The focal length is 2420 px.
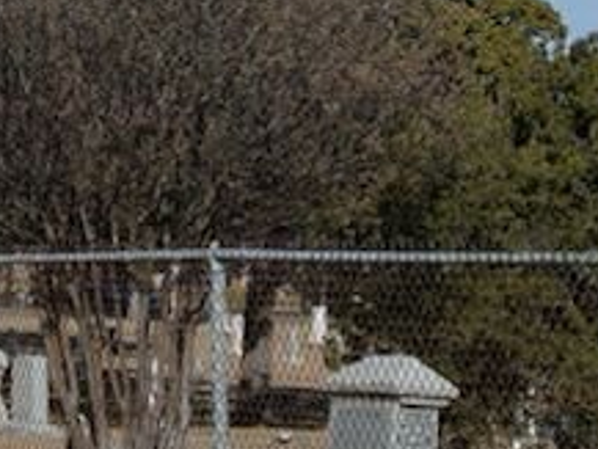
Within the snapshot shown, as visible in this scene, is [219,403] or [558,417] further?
[558,417]

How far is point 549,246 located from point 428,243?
1480mm

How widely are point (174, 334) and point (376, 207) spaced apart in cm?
389

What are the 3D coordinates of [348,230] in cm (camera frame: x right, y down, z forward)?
(50, 6, 2457)

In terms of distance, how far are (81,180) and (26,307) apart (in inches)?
105

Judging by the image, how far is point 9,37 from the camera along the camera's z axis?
21.0 meters

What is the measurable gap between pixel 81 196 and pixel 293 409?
2.69 meters

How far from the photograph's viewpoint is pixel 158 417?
69.2 feet

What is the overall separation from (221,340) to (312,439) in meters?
8.12

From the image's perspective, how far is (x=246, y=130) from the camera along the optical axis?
21.0 metres

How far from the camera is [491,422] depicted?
22.6 m

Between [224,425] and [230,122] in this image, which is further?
[230,122]

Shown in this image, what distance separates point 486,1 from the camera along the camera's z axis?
177 ft

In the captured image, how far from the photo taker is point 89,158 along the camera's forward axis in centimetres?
2078

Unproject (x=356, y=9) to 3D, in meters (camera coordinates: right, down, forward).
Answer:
(0.52, -1.92, 21.72)

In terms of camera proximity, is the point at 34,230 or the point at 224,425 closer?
the point at 224,425

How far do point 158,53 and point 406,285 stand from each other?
3.32 metres

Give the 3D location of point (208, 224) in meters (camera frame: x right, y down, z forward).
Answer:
(-0.80, 0.00, 21.39)

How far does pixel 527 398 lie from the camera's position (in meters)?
22.1

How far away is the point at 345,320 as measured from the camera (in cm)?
2178

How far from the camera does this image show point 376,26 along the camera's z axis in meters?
22.3
